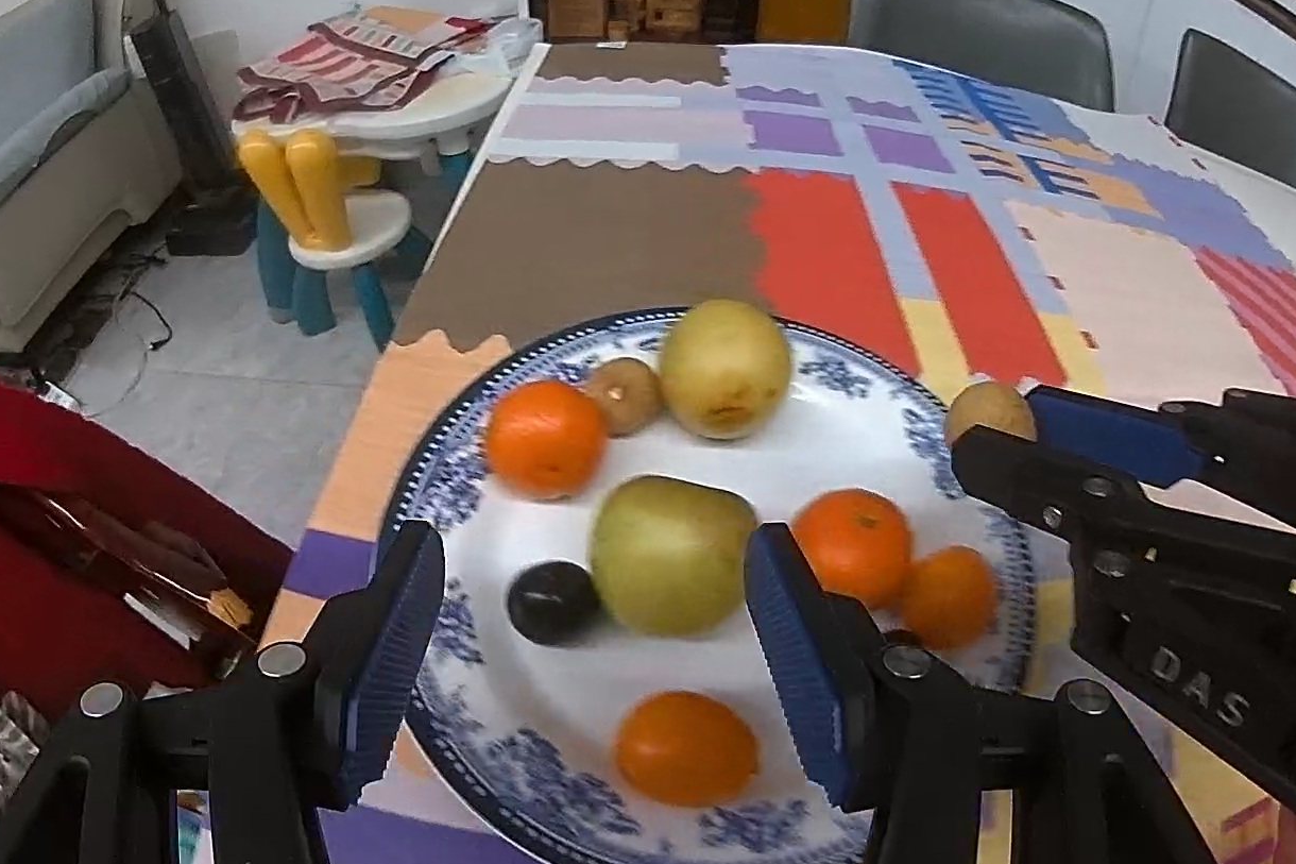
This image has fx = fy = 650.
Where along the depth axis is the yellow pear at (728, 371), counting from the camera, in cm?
I'd say 21 cm.
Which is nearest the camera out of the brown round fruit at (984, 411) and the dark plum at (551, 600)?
Pretty sure it's the brown round fruit.
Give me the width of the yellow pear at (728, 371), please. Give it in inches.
About 2 in, judging by the image.
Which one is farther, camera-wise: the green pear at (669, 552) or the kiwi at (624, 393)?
It's the kiwi.
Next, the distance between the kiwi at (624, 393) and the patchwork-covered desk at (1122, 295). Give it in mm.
It's about 325 mm.
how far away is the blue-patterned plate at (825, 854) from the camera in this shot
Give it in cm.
Roughly 13 cm.
